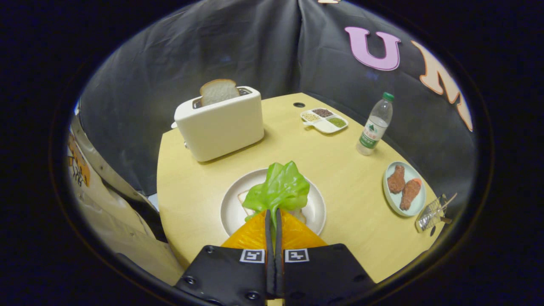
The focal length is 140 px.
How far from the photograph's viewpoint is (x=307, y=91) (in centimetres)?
74.8

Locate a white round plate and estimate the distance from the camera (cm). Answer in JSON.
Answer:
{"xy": [231, 211], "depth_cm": 24.9}

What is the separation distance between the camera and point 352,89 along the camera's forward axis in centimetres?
51.9

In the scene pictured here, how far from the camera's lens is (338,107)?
25.67 inches

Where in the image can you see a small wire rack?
[433, 212]

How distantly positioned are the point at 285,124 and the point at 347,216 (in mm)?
391

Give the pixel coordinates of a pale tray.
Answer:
[419,199]

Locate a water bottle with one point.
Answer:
(374,125)

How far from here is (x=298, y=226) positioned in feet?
0.341

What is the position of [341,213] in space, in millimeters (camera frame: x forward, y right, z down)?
(261, 145, 141)

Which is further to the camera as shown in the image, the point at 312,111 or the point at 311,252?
the point at 312,111

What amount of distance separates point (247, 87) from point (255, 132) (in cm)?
15.2

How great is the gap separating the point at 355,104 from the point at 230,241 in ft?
2.446

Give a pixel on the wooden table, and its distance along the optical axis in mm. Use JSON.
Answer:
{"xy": [348, 178], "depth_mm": 324}

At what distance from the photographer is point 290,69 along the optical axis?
26.95 inches

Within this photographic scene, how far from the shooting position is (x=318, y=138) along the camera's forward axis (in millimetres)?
431

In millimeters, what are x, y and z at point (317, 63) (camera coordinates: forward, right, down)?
(567, 232, -595)

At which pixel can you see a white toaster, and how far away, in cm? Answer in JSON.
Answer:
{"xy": [220, 125], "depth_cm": 29.9}

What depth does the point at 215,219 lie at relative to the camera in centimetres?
24.7

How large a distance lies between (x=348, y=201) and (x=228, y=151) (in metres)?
0.342

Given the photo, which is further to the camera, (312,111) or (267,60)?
(267,60)

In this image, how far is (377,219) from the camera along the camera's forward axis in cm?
23.5

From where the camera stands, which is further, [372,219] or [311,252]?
[372,219]
